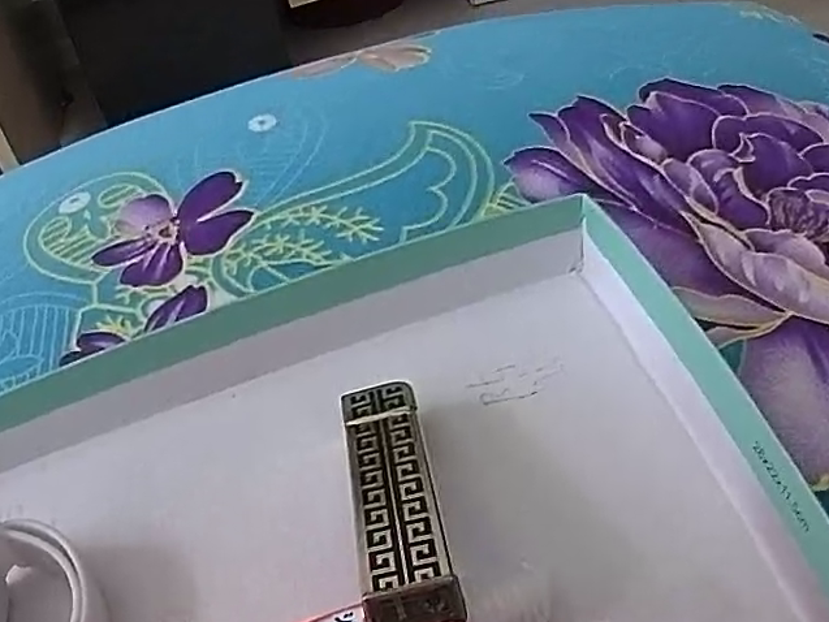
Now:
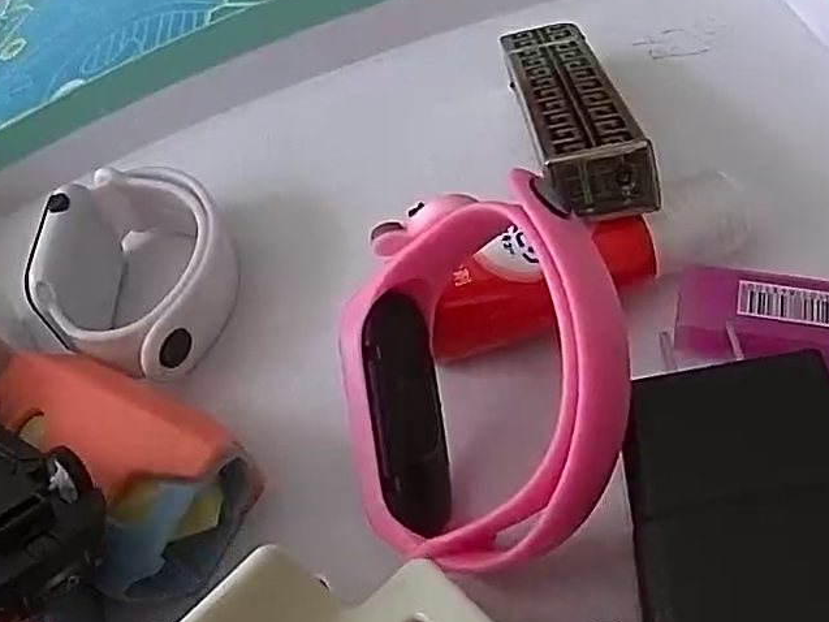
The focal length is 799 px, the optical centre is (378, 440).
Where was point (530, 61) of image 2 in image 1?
[362, 440]
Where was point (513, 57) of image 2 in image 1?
[349, 427]
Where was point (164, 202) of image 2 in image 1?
[41, 556]
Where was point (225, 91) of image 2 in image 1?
[93, 421]
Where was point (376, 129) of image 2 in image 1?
[228, 480]
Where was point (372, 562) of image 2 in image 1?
out of view
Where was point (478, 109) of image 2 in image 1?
[320, 464]
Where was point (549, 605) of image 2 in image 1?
out of view
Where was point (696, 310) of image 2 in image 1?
out of view
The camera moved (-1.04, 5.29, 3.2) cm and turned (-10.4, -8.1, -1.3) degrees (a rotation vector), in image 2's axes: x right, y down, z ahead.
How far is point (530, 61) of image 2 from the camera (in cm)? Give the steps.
Same point in image 1: (362, 440)
Lens distortion: too large to triangulate
Depth by eye ≈ 17.0 cm
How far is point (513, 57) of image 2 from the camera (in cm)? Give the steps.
Same point in image 1: (349, 427)
Lens distortion: too large to triangulate
Depth by eye ≈ 17.5 cm
